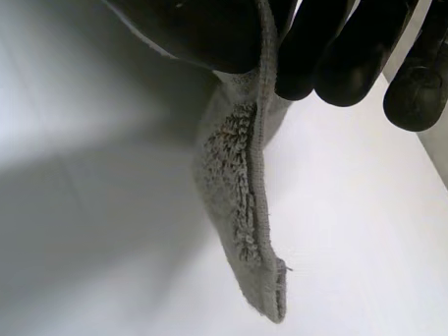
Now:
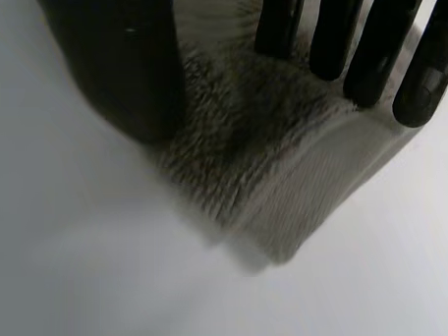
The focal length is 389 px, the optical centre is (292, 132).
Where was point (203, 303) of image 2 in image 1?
out of view
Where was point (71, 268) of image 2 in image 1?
out of view
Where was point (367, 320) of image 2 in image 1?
out of view
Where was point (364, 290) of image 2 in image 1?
out of view
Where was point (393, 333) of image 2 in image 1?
out of view
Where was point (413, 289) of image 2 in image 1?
out of view
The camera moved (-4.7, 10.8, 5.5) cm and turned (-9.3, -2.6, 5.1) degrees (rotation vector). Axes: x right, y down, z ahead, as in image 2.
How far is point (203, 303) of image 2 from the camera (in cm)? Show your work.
Match in image 1: out of view, so can't triangulate
Depth by eye: about 10.9 cm
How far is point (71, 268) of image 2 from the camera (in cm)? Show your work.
Match in image 1: out of view, so can't triangulate
Depth by eye: about 9.2 cm
